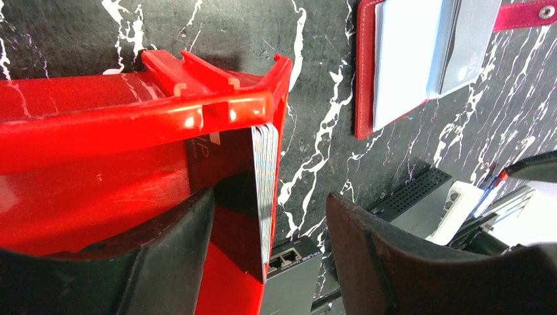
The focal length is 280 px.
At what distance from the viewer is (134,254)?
0.066 m

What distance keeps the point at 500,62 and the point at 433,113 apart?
11.1 cm

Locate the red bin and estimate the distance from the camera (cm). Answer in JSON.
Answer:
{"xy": [131, 118], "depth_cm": 6.3}

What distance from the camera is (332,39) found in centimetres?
17.9

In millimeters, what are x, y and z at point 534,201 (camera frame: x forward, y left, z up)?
(716, -666, -104)

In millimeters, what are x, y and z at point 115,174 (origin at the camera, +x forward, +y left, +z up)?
(143, 80, -7)

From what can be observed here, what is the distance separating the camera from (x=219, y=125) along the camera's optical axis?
0.078m

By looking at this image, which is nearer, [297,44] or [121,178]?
[121,178]

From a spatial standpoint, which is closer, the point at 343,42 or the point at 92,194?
the point at 92,194

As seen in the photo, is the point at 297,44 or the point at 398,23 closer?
the point at 297,44

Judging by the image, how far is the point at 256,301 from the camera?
147mm

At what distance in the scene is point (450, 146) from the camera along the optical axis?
345 mm

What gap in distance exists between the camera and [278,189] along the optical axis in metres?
0.219

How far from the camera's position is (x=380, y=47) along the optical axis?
0.190m

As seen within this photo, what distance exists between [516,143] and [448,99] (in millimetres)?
301

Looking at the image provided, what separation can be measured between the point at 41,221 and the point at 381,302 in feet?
0.500

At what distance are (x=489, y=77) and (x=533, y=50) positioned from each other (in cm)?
8.8

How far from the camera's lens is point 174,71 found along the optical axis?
10.2 cm
